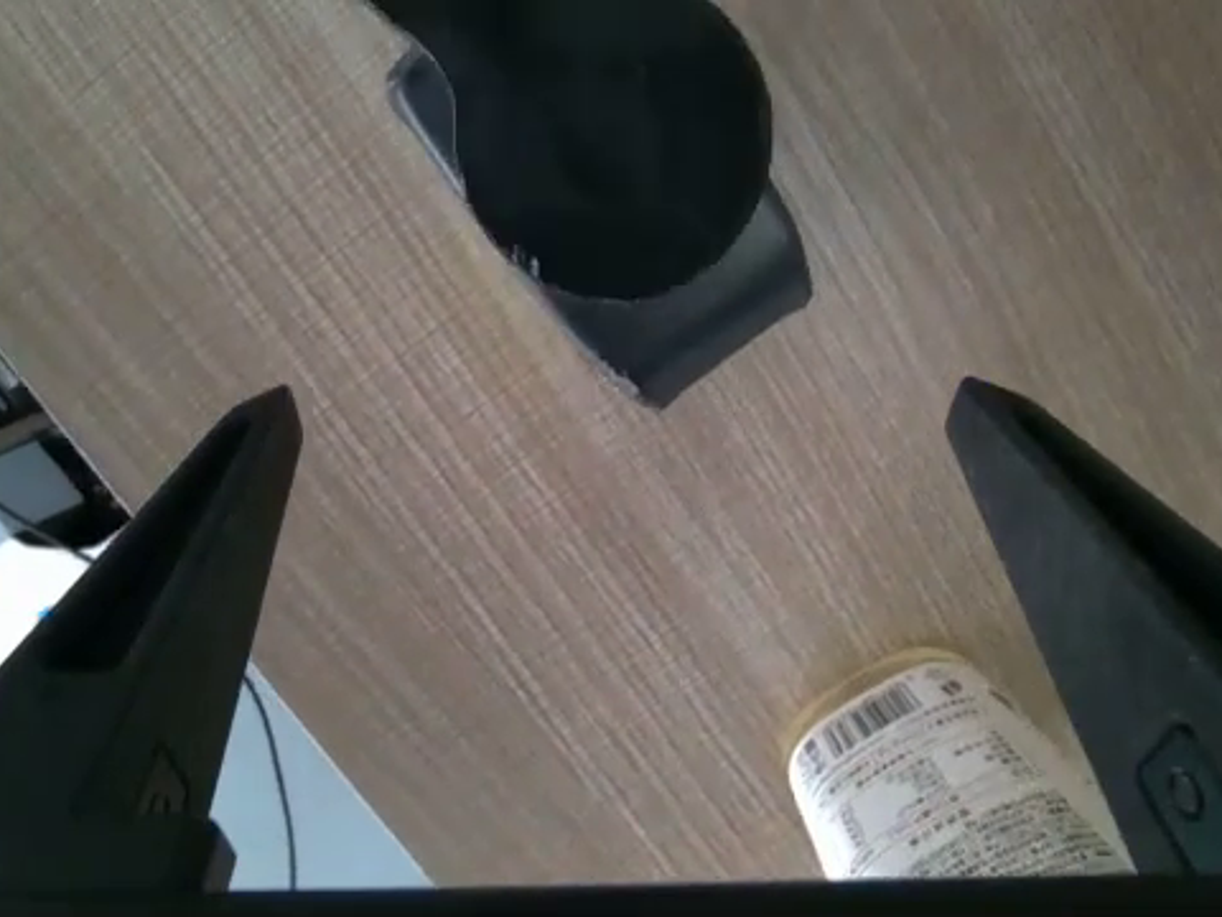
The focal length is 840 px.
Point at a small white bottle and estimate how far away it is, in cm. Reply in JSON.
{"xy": [966, 790], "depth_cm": 17.0}
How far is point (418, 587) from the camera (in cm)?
23.1
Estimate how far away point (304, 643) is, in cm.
23.6
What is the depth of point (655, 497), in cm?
22.2
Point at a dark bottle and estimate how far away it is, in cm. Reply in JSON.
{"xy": [609, 154], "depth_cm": 8.4}
